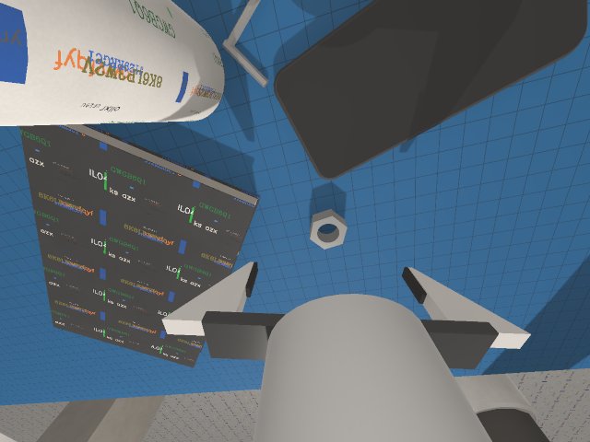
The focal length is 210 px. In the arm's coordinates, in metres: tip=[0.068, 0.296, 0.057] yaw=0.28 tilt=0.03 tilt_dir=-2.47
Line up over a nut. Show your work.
Nut: at (331, 237)
Spot straight below the gripper: (326, 243)
Error right in the picture ≈ 0.005 m
Error up in the picture ≈ 0.002 m
Picture right, in the arm's axes = (cos(yaw), sin(yaw)) = (cos(0.28), sin(0.28)) = (0.961, 0.276)
Picture up, in the arm's axes = (-sin(yaw), cos(yaw)) = (-0.276, 0.961)
Move = error right · picture right + error up · picture up = 0.005 · (0.961, 0.276) + 0.002 · (-0.276, 0.961) = (0.004, 0.003) m
Target = tip + move = (0.068, 0.296) + (0.004, 0.003) = (0.072, 0.299) m
Distance to move = √(0.004² + 0.003²) = 0.005 m
Lined up to begin with (within 0.02 m)? 0.005 < 0.02, so yes
